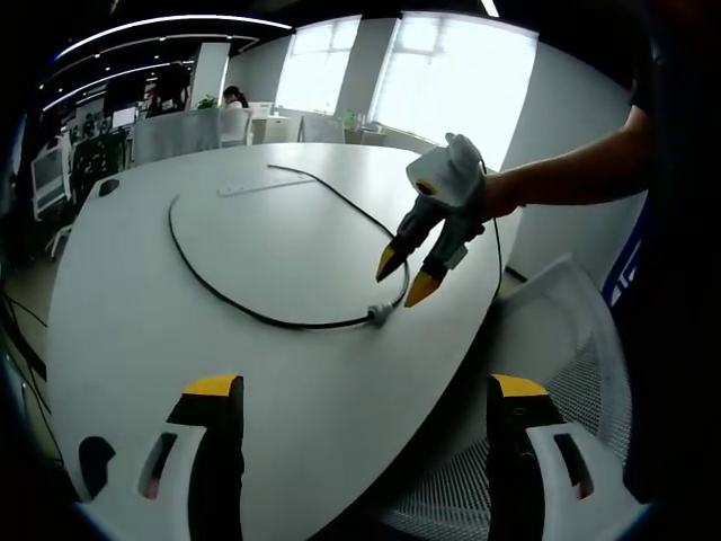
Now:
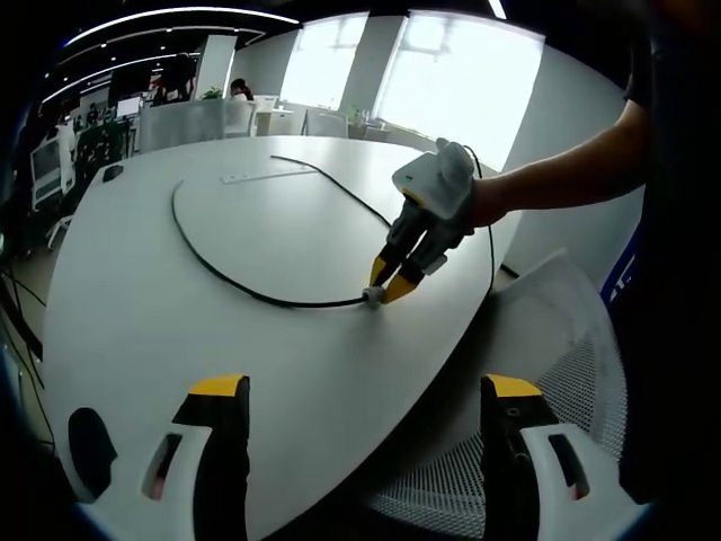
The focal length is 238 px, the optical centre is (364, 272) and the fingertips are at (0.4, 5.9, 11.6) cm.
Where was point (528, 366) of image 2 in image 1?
[534, 373]
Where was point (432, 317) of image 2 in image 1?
[438, 328]
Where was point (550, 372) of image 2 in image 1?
[556, 377]
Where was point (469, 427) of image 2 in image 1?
[476, 433]
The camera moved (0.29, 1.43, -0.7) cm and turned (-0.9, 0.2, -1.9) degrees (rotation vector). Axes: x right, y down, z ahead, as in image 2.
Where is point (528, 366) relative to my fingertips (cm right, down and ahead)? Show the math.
In image 1: (534, 373)
Lens distortion: too large to triangulate
Depth ~ 22.5 cm
Right of the camera ~ 20.2 cm
Down from the camera ~ 11.6 cm
From the fingertips = (right, down, depth) - fingertips = (20.2, 11.6, 22.5) - (0.4, 5.9, 11.6) = (19.8, 5.7, 10.9) cm
Between the fingers? no
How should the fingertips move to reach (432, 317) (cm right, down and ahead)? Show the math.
In image 1: (438, 328)
Lens distortion: too large to triangulate
Depth ~ 31.7 cm
Right of the camera ~ 9.3 cm
Down from the camera ~ 6.2 cm
From the fingertips = (right, down, depth) - fingertips = (9.3, 6.2, 31.7) - (0.4, 5.9, 11.6) = (8.9, 0.3, 20.1) cm
Between the fingers? no
